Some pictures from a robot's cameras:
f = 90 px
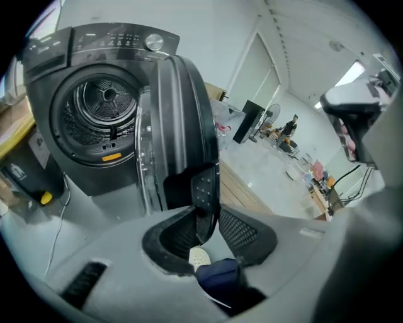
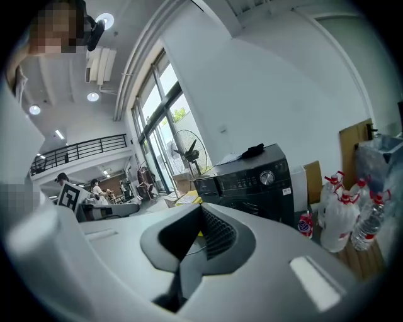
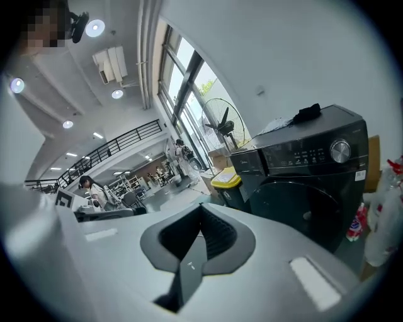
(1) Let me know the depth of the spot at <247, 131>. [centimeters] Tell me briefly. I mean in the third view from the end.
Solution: 208 cm or so.
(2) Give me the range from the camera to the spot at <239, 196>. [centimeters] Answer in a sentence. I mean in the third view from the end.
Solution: I'd say 105 cm.
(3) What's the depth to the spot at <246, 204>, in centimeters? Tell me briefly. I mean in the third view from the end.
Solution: Depth: 98 cm.
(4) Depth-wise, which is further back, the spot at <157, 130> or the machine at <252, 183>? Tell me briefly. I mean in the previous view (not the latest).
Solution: Looks like the spot at <157, 130>.
